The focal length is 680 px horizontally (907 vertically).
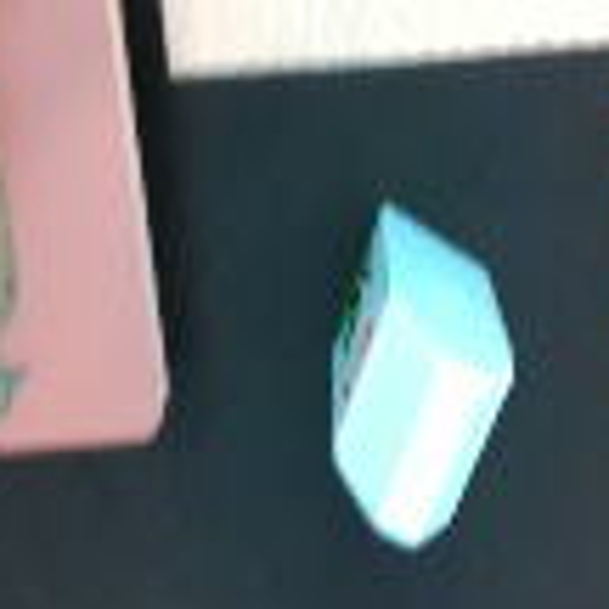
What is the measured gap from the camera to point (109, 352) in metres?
0.247

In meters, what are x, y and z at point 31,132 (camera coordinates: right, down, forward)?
(-0.088, -0.041, 0.227)

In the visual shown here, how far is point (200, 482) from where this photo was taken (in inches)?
11.92

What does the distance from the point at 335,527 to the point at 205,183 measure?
5.10 inches

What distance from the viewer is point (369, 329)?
231mm

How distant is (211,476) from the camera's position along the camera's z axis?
30.2 centimetres

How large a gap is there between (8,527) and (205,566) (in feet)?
0.287

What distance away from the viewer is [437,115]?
0.843 feet

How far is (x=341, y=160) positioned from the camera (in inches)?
10.33

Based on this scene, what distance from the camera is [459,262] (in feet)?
0.865

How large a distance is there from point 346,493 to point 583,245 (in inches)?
4.98

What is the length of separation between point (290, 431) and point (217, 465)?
1.35 inches

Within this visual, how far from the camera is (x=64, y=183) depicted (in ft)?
0.760

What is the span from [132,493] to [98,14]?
0.515ft

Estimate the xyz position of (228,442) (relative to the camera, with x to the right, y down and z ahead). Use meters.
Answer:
(-0.033, 0.045, 0.297)

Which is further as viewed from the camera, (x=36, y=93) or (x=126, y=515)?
(x=126, y=515)

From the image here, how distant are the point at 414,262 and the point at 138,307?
0.098 meters

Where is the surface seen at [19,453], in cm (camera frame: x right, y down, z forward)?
(-12.1, 4.8, 29.9)

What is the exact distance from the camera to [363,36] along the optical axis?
0.250 m
